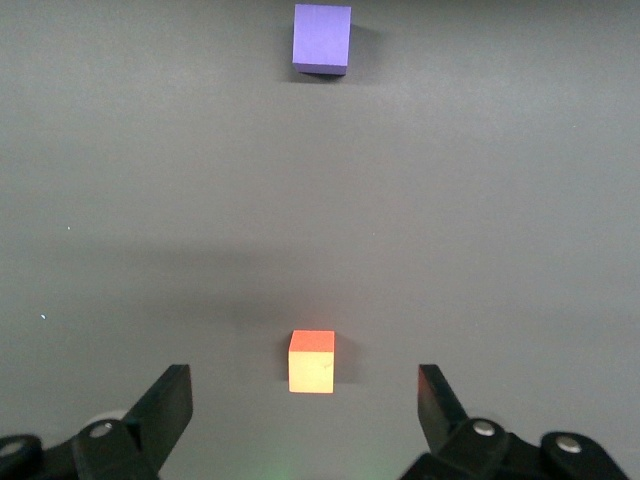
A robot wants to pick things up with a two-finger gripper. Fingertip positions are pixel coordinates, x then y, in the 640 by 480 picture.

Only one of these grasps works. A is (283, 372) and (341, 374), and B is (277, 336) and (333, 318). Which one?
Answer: A

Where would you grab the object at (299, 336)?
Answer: [[284, 359], [340, 360]]

